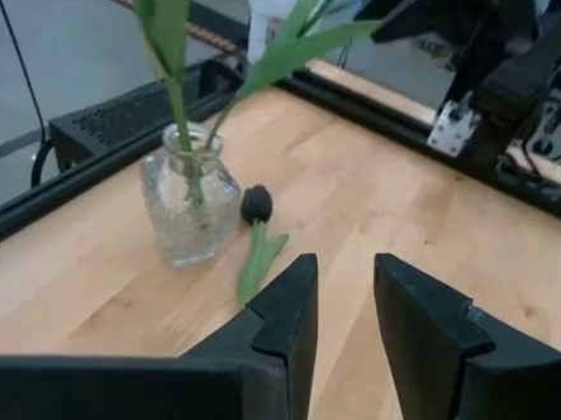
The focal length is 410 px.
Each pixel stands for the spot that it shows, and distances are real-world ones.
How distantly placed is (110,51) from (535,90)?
97.14 inches

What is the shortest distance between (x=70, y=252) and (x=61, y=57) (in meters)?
2.321

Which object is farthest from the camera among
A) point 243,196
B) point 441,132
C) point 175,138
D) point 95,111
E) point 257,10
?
point 257,10

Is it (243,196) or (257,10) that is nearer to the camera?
(243,196)

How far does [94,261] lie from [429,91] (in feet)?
9.582

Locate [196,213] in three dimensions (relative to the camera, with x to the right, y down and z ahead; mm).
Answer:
(-68, 3, 341)

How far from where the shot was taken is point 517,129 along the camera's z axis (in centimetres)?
54.9

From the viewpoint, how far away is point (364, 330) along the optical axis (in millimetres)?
371

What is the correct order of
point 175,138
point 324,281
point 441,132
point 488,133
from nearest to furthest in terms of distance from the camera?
point 175,138, point 324,281, point 488,133, point 441,132

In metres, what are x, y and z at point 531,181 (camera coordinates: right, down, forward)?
(0.377, -0.043, 0.589)

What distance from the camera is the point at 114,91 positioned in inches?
84.74

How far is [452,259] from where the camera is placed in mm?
463

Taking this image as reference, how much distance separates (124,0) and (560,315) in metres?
3.380

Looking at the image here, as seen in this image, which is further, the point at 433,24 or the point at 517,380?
the point at 433,24

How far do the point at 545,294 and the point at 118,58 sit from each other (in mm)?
2489

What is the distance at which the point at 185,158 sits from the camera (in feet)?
1.051

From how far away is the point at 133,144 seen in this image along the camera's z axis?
0.479m

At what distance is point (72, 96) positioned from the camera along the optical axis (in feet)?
6.728

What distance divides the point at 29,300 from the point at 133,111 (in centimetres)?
78.8

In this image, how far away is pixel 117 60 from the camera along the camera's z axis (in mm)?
2388

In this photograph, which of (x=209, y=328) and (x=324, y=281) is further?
(x=324, y=281)

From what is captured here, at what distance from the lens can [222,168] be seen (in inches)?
13.78

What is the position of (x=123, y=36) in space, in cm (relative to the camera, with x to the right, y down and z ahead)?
(-97.4, -108.6, 260.4)
